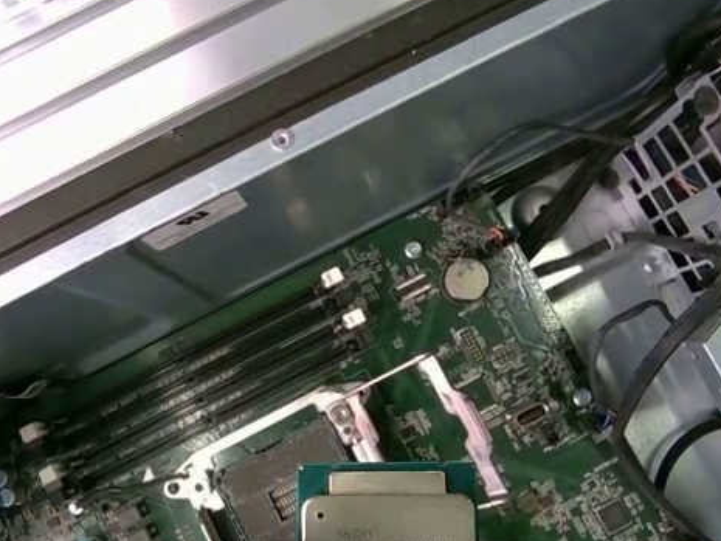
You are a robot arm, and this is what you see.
Question: Who's closer to the camera, the spot at (354,363) or the spot at (607,53)?
Answer: the spot at (607,53)

Question: distance camera the spot at (264,225)
Answer: 204 millimetres

Question: Is the spot at (665,324) more remote from the camera than the spot at (380,464)? True or false?
Answer: true

Question: Estimate how far from the lens the spot at (61,134) is.
Answer: 320 millimetres

Question: what depth is the spot at (602,233) at
Answer: 304 millimetres

Question: Please give distance of the spot at (607,53) from the spot at (354,363).
Answer: 157 millimetres

Question: Estimate the true distance between the spot at (602,233) and the spot at (61,134).
Answer: 280 millimetres

